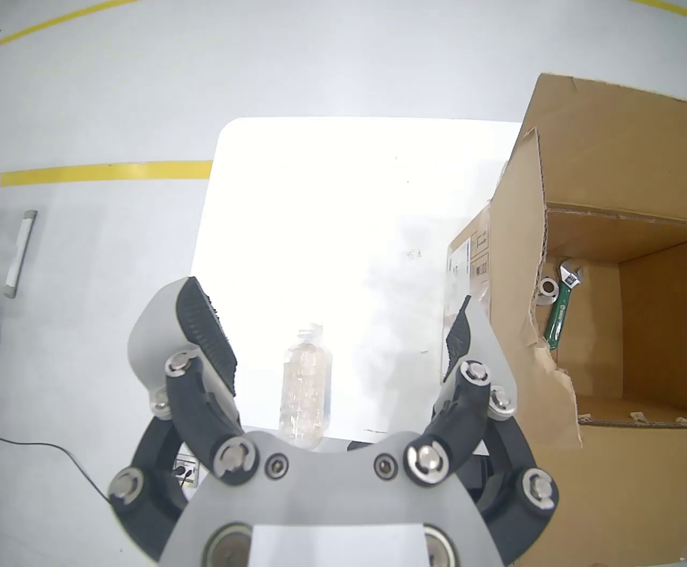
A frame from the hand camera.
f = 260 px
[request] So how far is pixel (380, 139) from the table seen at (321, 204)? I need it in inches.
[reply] 6.5
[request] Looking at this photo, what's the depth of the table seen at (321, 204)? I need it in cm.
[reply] 48.2
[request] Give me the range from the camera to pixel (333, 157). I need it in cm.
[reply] 48.7
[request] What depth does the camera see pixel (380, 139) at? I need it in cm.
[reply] 48.0
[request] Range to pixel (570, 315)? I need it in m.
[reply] 0.371
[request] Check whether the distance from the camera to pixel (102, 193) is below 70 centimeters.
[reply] No.
